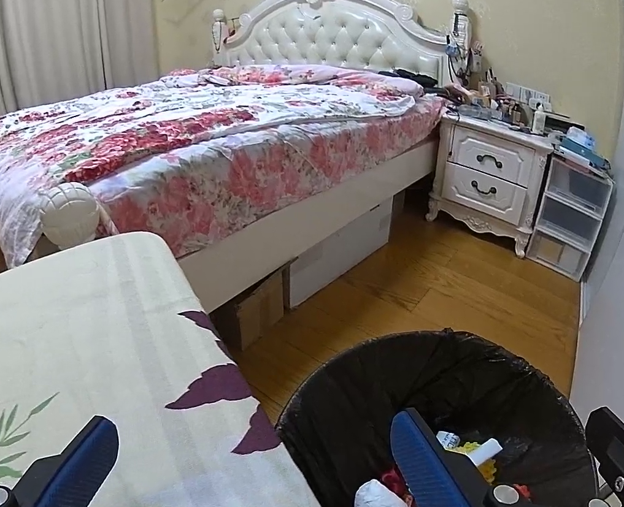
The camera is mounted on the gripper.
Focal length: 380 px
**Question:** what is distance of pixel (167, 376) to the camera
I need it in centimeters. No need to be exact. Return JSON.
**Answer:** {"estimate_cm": 19}

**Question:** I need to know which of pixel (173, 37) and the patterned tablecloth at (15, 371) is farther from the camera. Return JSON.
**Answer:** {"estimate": "pixel (173, 37)"}

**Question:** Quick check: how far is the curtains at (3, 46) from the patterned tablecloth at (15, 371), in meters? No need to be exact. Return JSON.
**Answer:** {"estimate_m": 2.90}

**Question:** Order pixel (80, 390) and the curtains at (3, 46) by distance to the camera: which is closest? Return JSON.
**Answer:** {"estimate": "pixel (80, 390)"}

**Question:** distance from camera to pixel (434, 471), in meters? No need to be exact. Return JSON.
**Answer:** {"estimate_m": 0.08}

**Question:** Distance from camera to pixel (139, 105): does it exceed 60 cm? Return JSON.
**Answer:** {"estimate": true}

